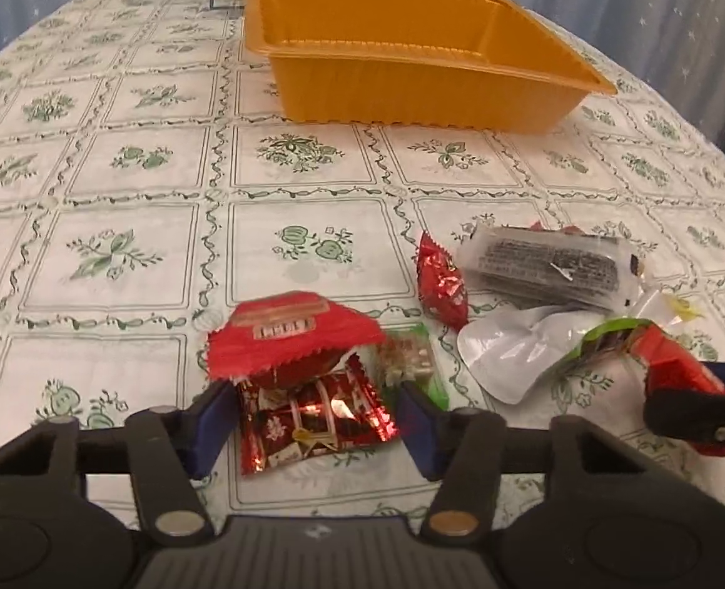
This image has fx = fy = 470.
Which is nearer in depth, the spot at <15, 88> or the spot at <149, 169>?
The spot at <149, 169>.
From where this photo was taken, how far away is the spot at <607, 232>? No need to be exact.
269 millimeters.
Depth reading at the spot at <81, 307>? No need to be exact.
180 millimeters.
Please tell me the depth of the spot at <187, 24> as seen from the camera. No need to be exact.
428 millimeters.
Give the depth of the spot at <670, 64> relative to the camera. No need to be exact.
948 millimeters.
what is distance of the spot at <296, 80> to the camera
No need to be exact.
263 millimeters.
Tell me the distance between the spot at <607, 232> and the spot at <81, 307>. No need to be exact.
300 millimeters.
